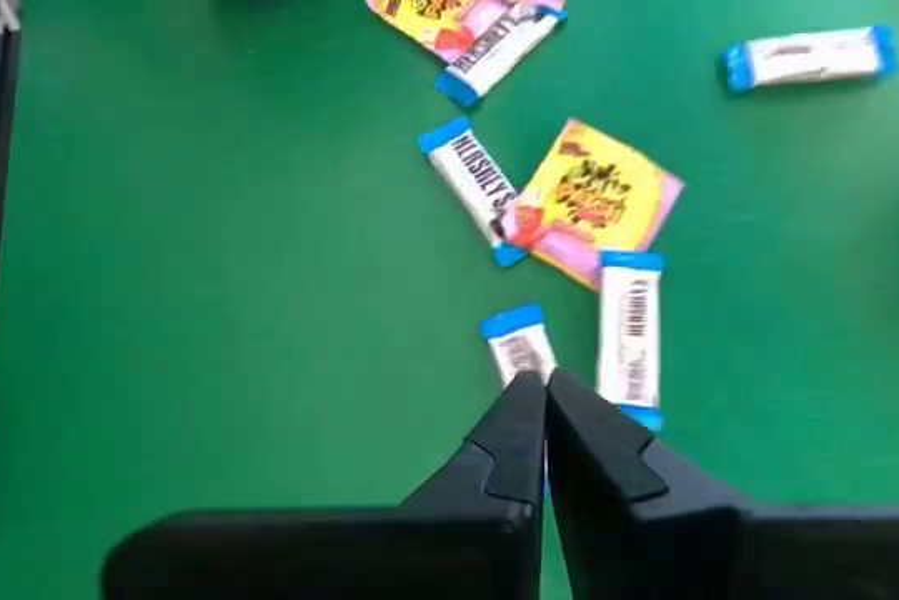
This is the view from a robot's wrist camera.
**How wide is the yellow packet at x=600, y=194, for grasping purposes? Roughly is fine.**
~75 mm.

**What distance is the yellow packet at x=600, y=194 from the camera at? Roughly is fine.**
~298 mm.

